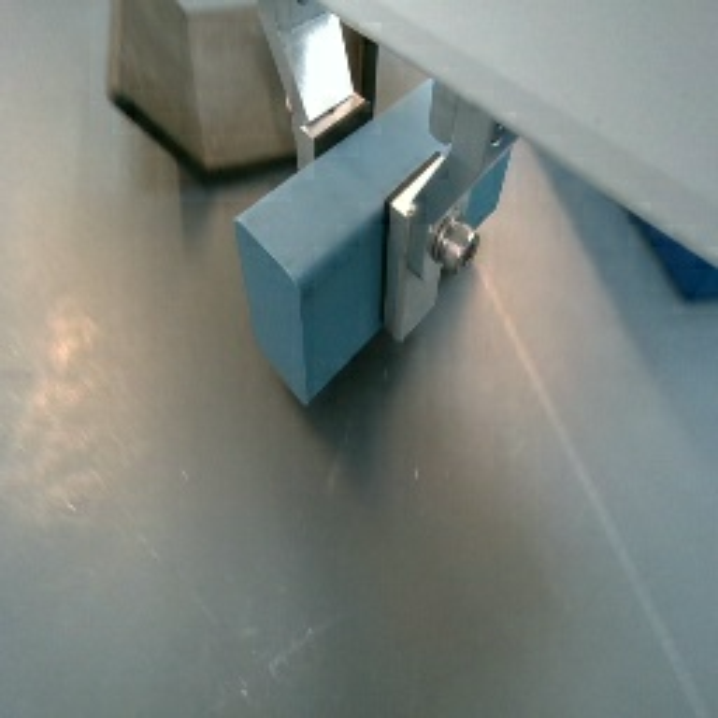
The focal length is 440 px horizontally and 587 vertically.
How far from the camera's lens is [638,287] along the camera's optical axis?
174 millimetres

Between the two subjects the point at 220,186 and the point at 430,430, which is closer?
the point at 430,430

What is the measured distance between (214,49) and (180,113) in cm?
6.2

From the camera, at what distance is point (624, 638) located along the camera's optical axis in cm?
11.4

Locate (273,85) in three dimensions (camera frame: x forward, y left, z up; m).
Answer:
(0.220, 0.039, 0.104)

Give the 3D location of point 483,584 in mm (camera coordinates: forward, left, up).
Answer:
(119, -36, -46)

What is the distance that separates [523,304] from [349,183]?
3.16 inches

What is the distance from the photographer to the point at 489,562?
0.401 feet

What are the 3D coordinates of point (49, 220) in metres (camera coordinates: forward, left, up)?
(0.180, 0.125, 0.043)

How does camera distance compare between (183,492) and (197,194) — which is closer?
(183,492)

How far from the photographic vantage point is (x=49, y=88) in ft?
0.74

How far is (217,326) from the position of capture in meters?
0.16

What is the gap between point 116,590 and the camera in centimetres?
11.5

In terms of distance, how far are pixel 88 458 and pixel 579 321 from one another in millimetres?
173

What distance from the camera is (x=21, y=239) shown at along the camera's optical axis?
0.573ft

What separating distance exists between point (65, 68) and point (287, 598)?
0.25 metres

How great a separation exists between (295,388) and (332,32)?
0.08 m

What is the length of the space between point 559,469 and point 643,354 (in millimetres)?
54

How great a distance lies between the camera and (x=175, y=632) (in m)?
0.11

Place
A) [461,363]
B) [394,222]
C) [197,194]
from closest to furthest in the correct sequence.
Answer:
[394,222], [461,363], [197,194]

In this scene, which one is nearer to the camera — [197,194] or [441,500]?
[441,500]

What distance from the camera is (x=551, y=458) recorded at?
5.41 inches

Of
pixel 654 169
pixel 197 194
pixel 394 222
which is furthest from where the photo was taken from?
pixel 197 194
